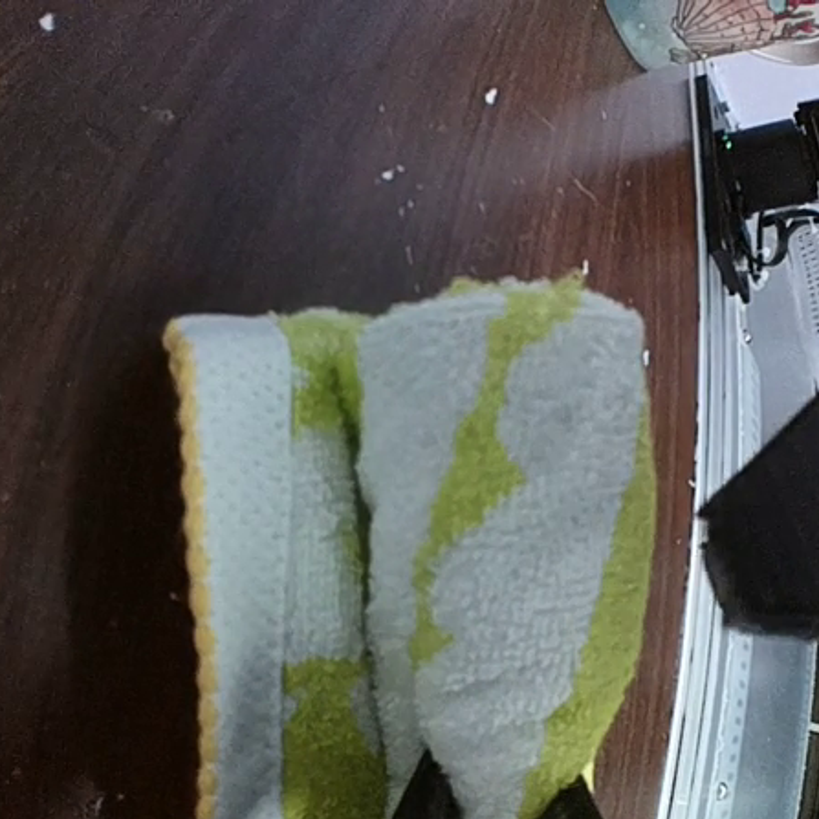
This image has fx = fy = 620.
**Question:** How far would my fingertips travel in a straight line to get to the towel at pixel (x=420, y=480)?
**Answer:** ~2.2 in.

